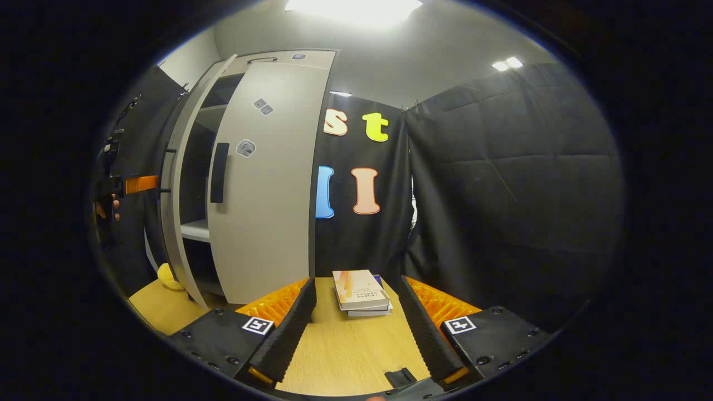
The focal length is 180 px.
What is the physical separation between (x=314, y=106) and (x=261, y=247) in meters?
0.44

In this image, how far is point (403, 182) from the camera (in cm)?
107.1

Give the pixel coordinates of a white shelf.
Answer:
[195, 229]

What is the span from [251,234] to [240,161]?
20.2cm

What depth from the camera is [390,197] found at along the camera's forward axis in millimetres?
1042

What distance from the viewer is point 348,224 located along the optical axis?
956 millimetres

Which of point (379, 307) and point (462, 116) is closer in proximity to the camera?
point (379, 307)

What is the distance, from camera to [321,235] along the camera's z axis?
2.971 feet

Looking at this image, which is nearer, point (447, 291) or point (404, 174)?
point (447, 291)

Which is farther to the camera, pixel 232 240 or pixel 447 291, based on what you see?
pixel 447 291

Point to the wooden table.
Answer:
(345, 345)

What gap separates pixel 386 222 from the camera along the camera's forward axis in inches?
40.67

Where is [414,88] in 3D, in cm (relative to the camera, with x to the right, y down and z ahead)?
(44.4, -102.5, 103.2)

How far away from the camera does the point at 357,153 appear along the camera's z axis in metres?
0.98

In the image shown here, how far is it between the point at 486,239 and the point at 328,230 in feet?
2.55

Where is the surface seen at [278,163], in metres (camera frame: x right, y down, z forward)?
(-0.187, -0.112, 0.380)

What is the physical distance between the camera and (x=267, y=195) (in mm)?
377

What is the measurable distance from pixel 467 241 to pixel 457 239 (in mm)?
60

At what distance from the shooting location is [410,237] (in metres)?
1.07
